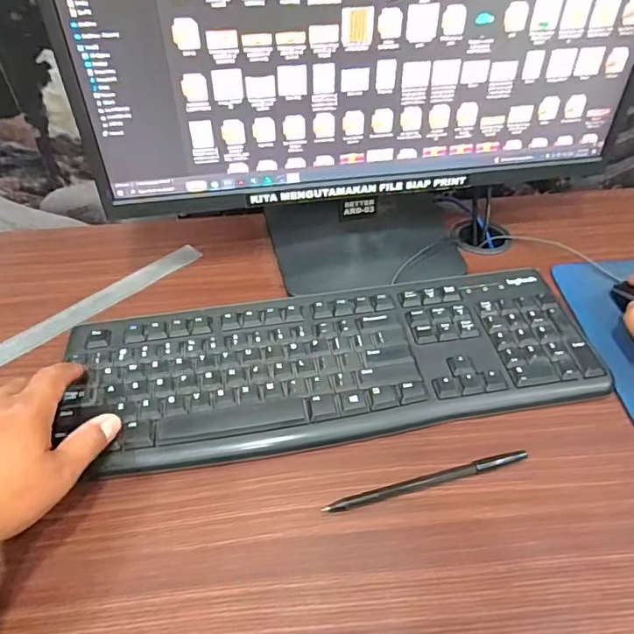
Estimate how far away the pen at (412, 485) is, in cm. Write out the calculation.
Opposite edges: (322, 510), (527, 454)
Real size parallel to the image plane: about 15.0 cm
Apparent size = sqrt((527 - 322)^2 + (510 - 454)^2) = 213 px
Focal length: about 520 px
Distance from the camera = focal length * real size / apparent size = 520 * 15.0 / 213 = 36.6 cm
